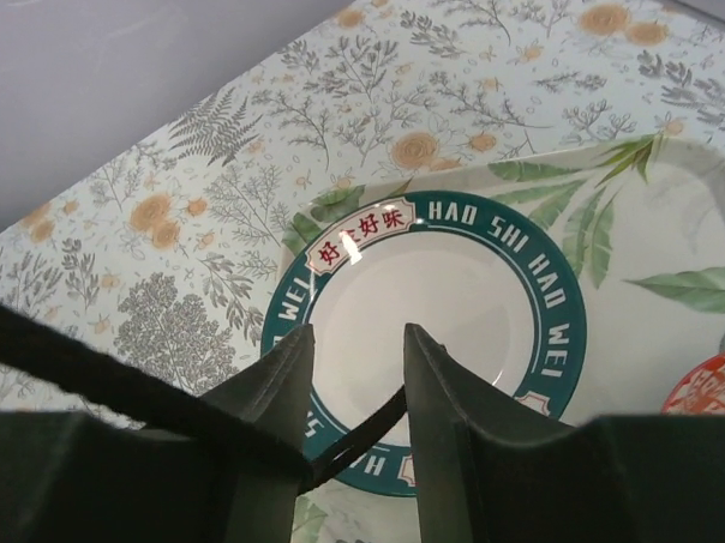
- measured distance point [100, 110] to point [425, 149] (mm): 374
- point [377, 531] / point [592, 181] distance (mm): 266
- shallower of point [149, 290] and point [316, 355]: point [316, 355]
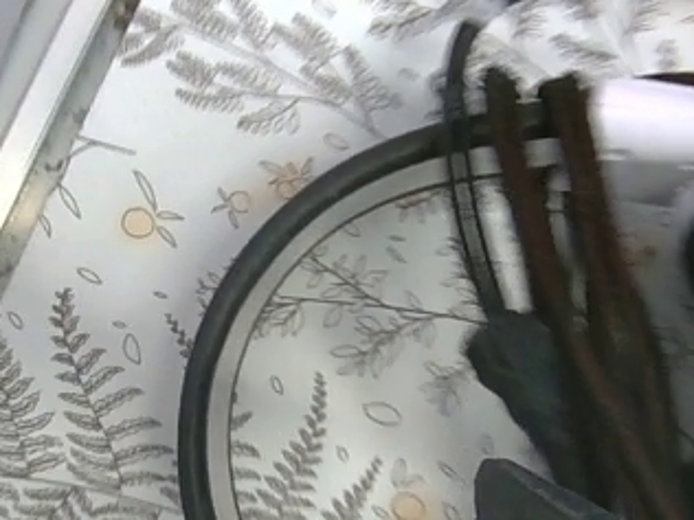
- measured distance point [409, 492] to point [310, 58] (mm): 121
- point [227, 338] / point [365, 191] distance (mm): 49
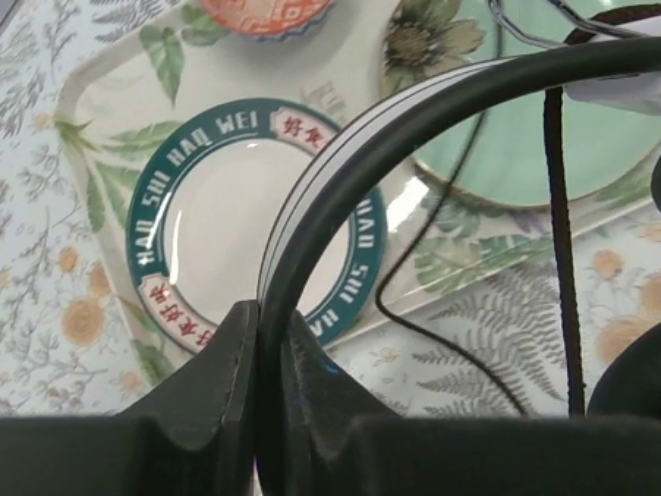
- measured distance the teal-rimmed plate near [151, 238] to the headband near [403, 128] (mm): 356
- point [230, 223] / point [604, 118] distance (mm): 271
